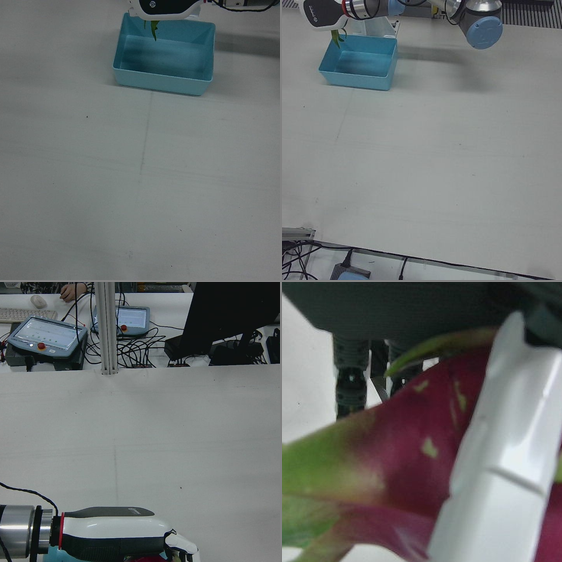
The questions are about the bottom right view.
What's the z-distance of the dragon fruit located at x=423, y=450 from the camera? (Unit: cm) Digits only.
8.9
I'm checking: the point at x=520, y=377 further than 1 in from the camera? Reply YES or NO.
YES.
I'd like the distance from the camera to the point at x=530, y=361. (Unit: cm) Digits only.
7.4
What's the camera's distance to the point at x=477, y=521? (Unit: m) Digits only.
0.064
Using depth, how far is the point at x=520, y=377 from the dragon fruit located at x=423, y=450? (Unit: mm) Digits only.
30
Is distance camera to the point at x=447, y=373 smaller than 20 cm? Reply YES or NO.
YES.
